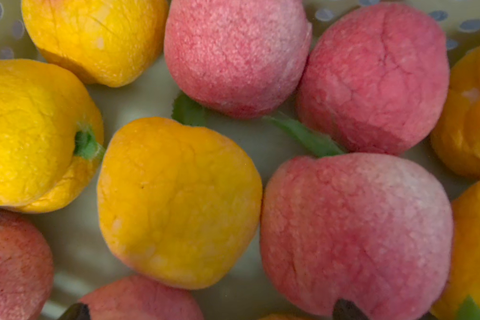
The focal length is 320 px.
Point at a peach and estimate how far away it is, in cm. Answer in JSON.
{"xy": [239, 28], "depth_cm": 11.8}
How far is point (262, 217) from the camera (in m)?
0.126
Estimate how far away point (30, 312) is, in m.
0.124
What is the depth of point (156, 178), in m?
0.114
